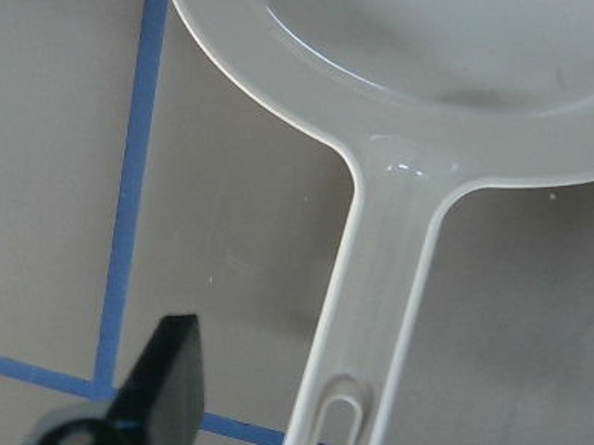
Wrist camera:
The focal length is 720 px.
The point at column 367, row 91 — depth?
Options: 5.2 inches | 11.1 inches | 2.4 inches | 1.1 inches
11.1 inches
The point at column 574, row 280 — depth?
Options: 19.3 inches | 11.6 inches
11.6 inches
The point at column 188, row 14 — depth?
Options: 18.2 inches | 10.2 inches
10.2 inches
